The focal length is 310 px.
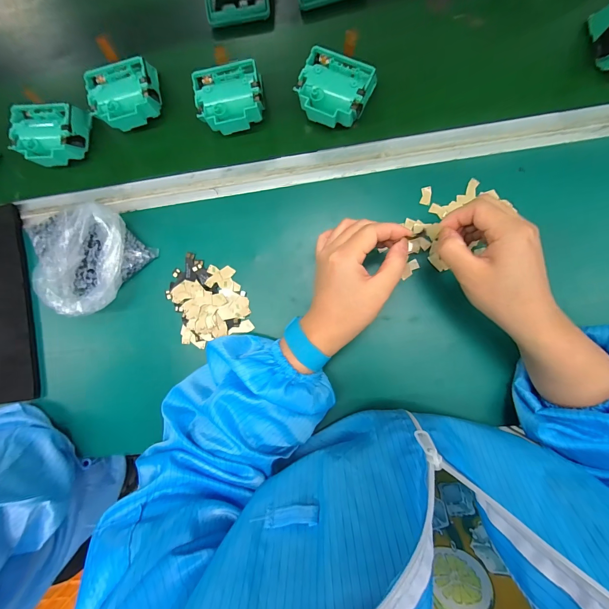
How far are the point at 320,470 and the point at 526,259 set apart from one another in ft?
0.785

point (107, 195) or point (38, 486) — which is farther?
point (107, 195)

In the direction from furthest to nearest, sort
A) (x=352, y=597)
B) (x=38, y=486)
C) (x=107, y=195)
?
1. (x=107, y=195)
2. (x=38, y=486)
3. (x=352, y=597)

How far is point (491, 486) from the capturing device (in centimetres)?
22.9

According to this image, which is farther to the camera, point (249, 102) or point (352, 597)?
point (249, 102)

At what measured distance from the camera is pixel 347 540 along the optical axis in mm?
195

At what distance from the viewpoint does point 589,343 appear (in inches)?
10.69

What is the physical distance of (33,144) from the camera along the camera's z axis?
37.6cm

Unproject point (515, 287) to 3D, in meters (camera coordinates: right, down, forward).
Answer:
(0.173, -0.014, 0.250)

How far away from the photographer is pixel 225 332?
364mm

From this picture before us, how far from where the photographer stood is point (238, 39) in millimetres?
399

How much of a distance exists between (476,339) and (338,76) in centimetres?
32.6

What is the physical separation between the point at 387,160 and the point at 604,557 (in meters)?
0.376

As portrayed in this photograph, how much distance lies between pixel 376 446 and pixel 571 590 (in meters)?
0.121

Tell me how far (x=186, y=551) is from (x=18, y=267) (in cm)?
40.3

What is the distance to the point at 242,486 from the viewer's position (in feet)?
0.931

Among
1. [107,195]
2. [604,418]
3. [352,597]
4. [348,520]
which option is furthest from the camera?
[107,195]

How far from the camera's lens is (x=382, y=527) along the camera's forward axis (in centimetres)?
19.6

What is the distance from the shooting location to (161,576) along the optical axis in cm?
19.9

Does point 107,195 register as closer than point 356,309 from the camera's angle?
No

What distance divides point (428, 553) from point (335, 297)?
183mm

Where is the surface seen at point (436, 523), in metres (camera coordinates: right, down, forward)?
(0.098, 0.162, 0.226)

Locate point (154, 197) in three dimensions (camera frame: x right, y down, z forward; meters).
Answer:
(-0.190, -0.136, 0.386)
